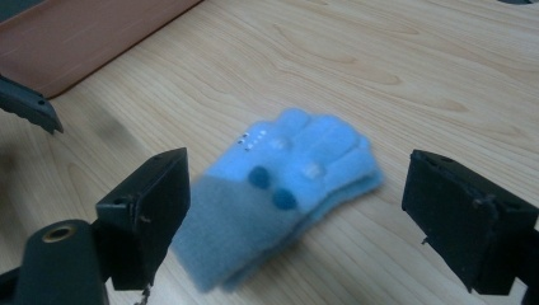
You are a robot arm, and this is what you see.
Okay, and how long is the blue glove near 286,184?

5.1 in, roughly.

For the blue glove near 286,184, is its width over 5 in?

no

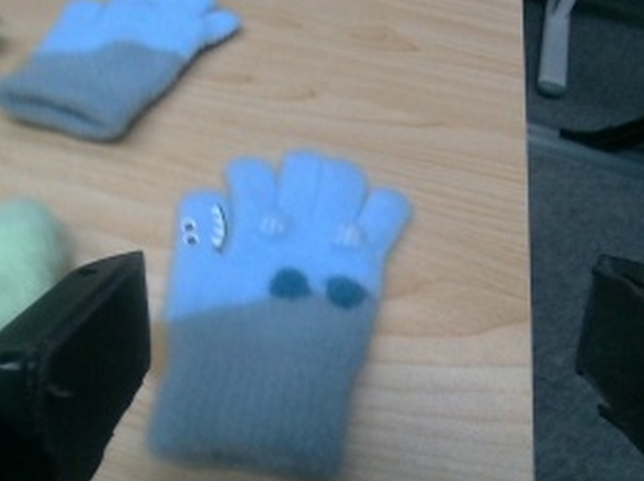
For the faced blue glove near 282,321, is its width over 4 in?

no

